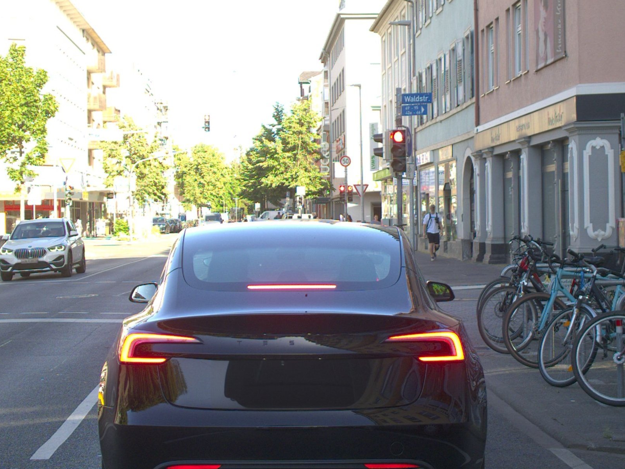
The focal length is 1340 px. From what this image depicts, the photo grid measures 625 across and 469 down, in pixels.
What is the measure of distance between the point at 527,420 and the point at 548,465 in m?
1.88

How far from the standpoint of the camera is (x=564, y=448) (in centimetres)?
877

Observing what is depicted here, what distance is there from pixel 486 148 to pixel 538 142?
27.5 feet

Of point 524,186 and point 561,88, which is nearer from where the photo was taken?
point 561,88

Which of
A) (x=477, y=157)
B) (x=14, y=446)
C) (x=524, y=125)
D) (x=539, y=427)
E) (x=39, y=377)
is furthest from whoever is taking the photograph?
(x=477, y=157)

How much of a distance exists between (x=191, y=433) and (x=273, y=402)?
38cm

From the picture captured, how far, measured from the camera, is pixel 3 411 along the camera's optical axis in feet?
33.7

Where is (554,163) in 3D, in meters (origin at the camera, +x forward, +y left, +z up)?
(32.37, -5.83, 1.70)

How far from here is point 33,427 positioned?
953 centimetres

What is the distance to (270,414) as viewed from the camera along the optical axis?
18.7ft

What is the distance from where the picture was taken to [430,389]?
5754 millimetres

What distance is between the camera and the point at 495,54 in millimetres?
38988

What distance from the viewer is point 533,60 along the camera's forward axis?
34173 mm

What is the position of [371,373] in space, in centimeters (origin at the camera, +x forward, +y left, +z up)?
(575, -25, -59)

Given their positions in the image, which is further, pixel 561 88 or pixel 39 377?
pixel 561 88

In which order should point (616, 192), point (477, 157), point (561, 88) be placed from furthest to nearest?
point (477, 157) → point (561, 88) → point (616, 192)

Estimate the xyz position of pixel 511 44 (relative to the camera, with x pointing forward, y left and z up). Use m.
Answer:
(36.13, -5.37, 5.09)

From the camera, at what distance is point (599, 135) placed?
2727 cm

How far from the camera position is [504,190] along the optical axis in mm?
37360

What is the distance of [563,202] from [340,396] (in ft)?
89.8

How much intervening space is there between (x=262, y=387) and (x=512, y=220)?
32.2 meters

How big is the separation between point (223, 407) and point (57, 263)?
96.8 ft
